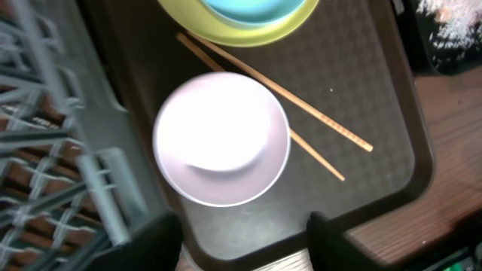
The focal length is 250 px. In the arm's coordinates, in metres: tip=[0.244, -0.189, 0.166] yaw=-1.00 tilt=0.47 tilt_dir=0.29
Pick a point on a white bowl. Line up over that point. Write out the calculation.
White bowl: at (221, 141)
Spot straight below the gripper: (220, 165)
Error right in the image ≈ 0.001 m
Error up in the image ≈ 0.026 m
Image right, in the arm's axes = (cos(yaw), sin(yaw)) = (cos(-1.00), sin(-1.00)) = (0.540, -0.841)
Image up, in the arm's axes = (-sin(yaw), cos(yaw)) = (0.841, 0.540)
Move = error right × image right + error up × image up = 0.001 × (0.540, -0.841) + 0.026 × (0.841, 0.540) = (0.022, 0.013) m
Goal = tip + move = (0.244, -0.189) + (0.022, 0.013) = (0.266, -0.176) m
Distance to move = √(0.022² + 0.013²) = 0.026 m
Lined up before moving (within 0.02 m)? 0.026 ≥ 0.02, so no
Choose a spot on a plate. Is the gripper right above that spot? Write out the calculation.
Plate: at (188, 11)
Spot straight below the gripper: (220, 165)
Error right in the image ≈ -0.035 m
Error up in the image ≈ 0.159 m
Image right, in the arm's axes = (cos(yaw), sin(yaw)) = (cos(-1.00), sin(-1.00)) = (0.540, -0.841)
Image up, in the arm's axes = (-sin(yaw), cos(yaw)) = (0.841, 0.540)
Move = error right × image right + error up × image up = -0.035 × (0.540, -0.841) + 0.159 × (0.841, 0.540) = (0.115, 0.115) m
Goal = tip + move = (0.244, -0.189) + (0.115, 0.115) = (0.359, -0.074) m
Distance to move = √(0.115² + 0.115²) = 0.163 m
Lined up (within 0.02 m)? 0.163 ≥ 0.02, so no
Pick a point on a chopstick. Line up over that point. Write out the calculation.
Chopstick: at (243, 66)
Spot straight below the gripper: (220, 165)
Error right in the image ≈ 0.023 m
Error up in the image ≈ 0.106 m
Image right, in the arm's axes = (cos(yaw), sin(yaw)) = (cos(-1.00), sin(-1.00)) = (0.540, -0.841)
Image up, in the arm's axes = (-sin(yaw), cos(yaw)) = (0.841, 0.540)
Move = error right × image right + error up × image up = 0.023 × (0.540, -0.841) + 0.106 × (0.841, 0.540) = (0.102, 0.038) m
Goal = tip + move = (0.244, -0.189) + (0.102, 0.038) = (0.346, -0.151) m
Distance to move = √(0.102² + 0.038²) = 0.109 m
Lined up before moving (within 0.02 m)? 0.109 ≥ 0.02, so no
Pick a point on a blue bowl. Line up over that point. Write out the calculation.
Blue bowl: at (245, 13)
Spot straight below the gripper: (220, 165)
Error right in the image ≈ 0.024 m
Error up in the image ≈ 0.161 m
Image right, in the arm's axes = (cos(yaw), sin(yaw)) = (cos(-1.00), sin(-1.00)) = (0.540, -0.841)
Image up, in the arm's axes = (-sin(yaw), cos(yaw)) = (0.841, 0.540)
Move = error right × image right + error up × image up = 0.024 × (0.540, -0.841) + 0.161 × (0.841, 0.540) = (0.148, 0.067) m
Goal = tip + move = (0.244, -0.189) + (0.148, 0.067) = (0.392, -0.122) m
Distance to move = √(0.148² + 0.067²) = 0.162 m
Lined up before moving (within 0.02 m)? 0.162 ≥ 0.02, so no
